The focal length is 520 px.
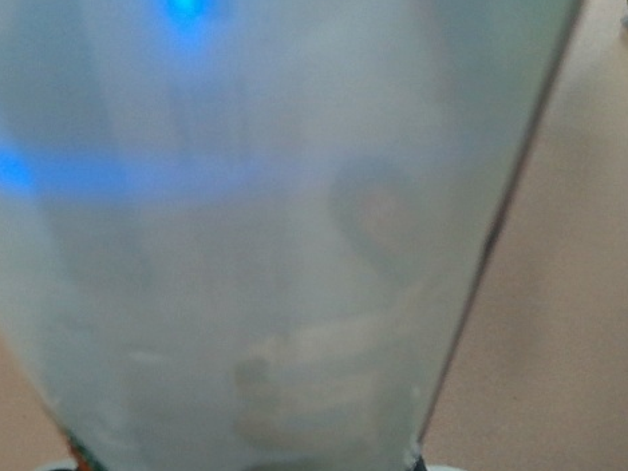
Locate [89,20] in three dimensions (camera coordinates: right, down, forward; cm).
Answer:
(-5.1, -4.9, 11.7)

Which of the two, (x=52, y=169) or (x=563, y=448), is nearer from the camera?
(x=52, y=169)

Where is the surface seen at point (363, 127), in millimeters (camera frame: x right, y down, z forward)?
(13, -29, 143)

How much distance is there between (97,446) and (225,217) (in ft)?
0.192

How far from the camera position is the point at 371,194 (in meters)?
0.147

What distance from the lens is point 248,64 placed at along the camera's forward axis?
12.4 centimetres

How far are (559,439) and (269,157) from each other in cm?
16.2

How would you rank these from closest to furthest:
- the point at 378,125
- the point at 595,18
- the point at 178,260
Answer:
1. the point at 178,260
2. the point at 378,125
3. the point at 595,18

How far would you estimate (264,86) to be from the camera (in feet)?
0.410

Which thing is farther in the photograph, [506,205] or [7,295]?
[506,205]

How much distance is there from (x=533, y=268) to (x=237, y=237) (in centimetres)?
20.0

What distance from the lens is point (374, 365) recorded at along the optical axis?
6.17 inches

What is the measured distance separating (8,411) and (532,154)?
0.333m

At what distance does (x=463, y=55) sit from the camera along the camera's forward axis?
0.213 metres

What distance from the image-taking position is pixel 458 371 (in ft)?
0.733

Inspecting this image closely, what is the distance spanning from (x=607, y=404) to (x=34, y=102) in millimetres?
230

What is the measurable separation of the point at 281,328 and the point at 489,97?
18.3 centimetres

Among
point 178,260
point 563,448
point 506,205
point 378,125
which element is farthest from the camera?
point 506,205

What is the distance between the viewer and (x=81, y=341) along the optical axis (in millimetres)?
117

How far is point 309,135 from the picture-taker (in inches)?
5.12

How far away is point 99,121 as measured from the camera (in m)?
0.120

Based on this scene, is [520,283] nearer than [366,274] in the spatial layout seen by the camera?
No

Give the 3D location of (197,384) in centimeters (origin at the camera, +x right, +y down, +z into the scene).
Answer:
(-2.6, 3.3, 11.1)
